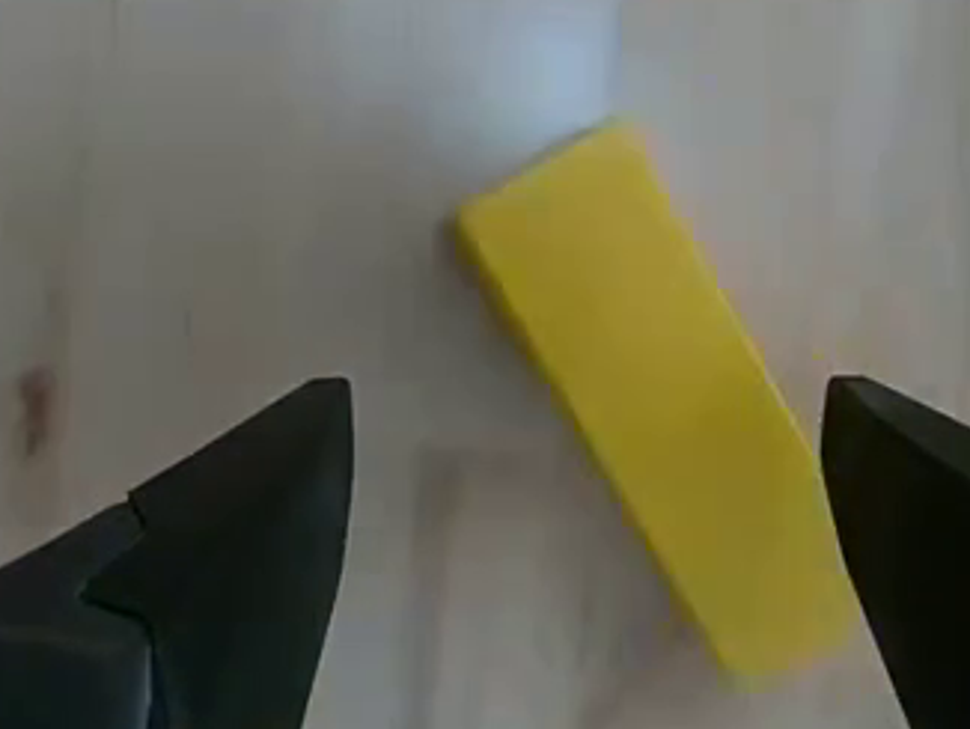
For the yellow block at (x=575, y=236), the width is 25mm.
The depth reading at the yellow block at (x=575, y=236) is 126mm.
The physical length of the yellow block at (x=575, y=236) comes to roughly 76mm.
